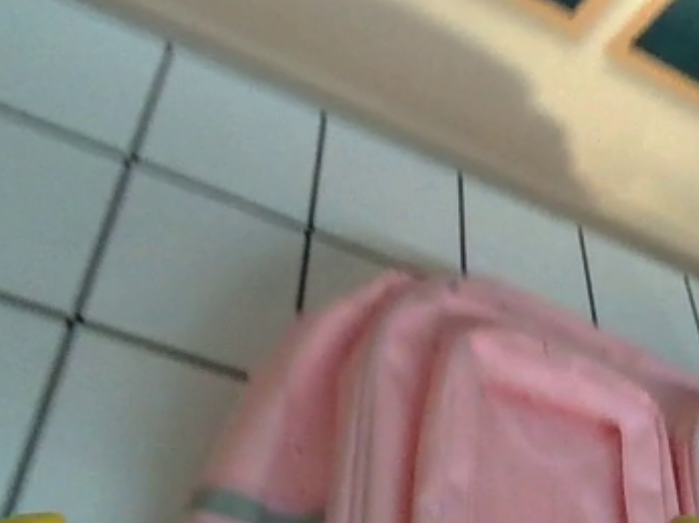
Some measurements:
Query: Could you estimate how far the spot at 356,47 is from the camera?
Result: 50.0 cm
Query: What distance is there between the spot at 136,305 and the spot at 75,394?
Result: 5.2 cm
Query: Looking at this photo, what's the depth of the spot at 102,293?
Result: 35.1 cm
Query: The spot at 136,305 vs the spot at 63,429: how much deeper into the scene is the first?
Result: 4.7 cm
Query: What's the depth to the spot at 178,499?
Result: 31.5 cm
